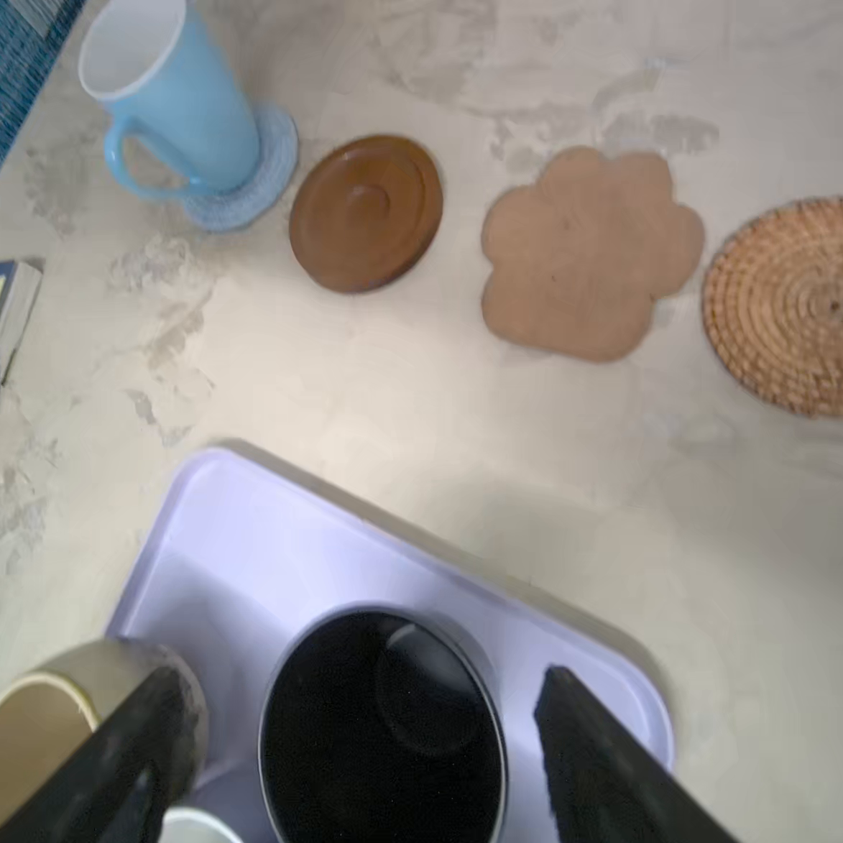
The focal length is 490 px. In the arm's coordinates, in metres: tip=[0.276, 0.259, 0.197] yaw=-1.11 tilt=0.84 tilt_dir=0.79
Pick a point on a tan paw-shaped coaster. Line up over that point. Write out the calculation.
Tan paw-shaped coaster: at (591, 238)
Where the gripper would land: (472, 633)
Gap right in the picture ≈ 0.085 m
Gap up in the picture ≈ 0.200 m
Picture right, in the arm's axes = (cos(yaw), sin(yaw)) = (cos(-1.11), sin(-1.11)) = (0.445, -0.896)
Picture up, in the arm's axes = (-sin(yaw), cos(yaw)) = (0.896, 0.445)
Move = gap right × picture right + gap up × picture up = 0.085 × (0.445, -0.896) + 0.200 × (0.896, 0.445) = (0.217, 0.013) m
Target = tip + move = (0.276, 0.259) + (0.217, 0.013) = (0.493, 0.272) m
Distance to move = √(0.217² + 0.013²) = 0.217 m
Lined up before the move (within 0.02 m)? 0.217 ≥ 0.02, so no
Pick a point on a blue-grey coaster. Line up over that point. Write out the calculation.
Blue-grey coaster: at (221, 213)
Where the gripper would land: (472, 633)
Gap right in the picture ≈ -0.169 m
Gap up in the picture ≈ 0.286 m
Picture right, in the arm's axes = (cos(yaw), sin(yaw)) = (cos(-1.11), sin(-1.11)) = (0.445, -0.896)
Picture up, in the arm's axes = (-sin(yaw), cos(yaw)) = (0.896, 0.445)
Move = gap right × picture right + gap up × picture up = -0.169 × (0.445, -0.896) + 0.286 × (0.896, 0.445) = (0.181, 0.279) m
Target = tip + move = (0.276, 0.259) + (0.181, 0.279) = (0.457, 0.538) m
Distance to move = √(0.181² + 0.279²) = 0.333 m
Lined up before the move (within 0.02 m)? 0.333 ≥ 0.02, so no
